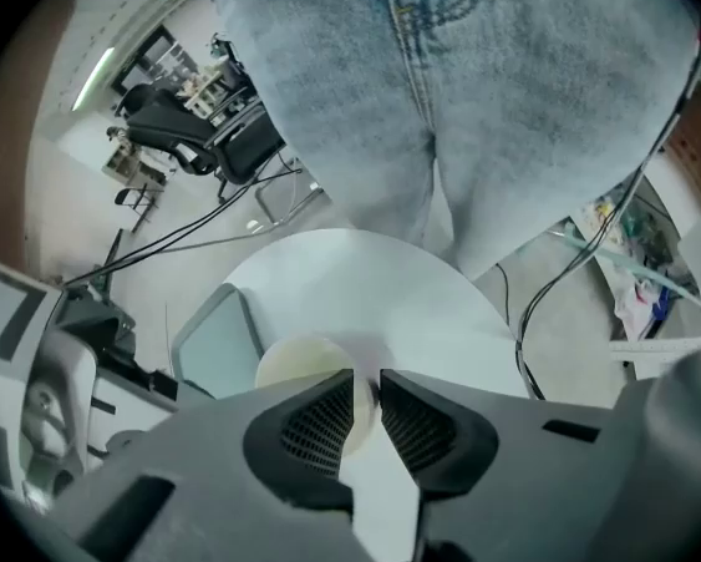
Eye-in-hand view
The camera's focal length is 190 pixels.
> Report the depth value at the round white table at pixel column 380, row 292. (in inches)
It's roughly 7.6 in from the lens.
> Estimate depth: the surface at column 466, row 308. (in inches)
Depth: 6.4 in.
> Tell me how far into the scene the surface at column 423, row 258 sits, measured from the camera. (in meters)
It's 0.186 m away.
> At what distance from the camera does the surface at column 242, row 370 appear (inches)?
I'd say 9.2 in.
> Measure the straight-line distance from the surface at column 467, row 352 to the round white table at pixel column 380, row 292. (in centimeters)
About 10.6 cm.
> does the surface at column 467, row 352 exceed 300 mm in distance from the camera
No
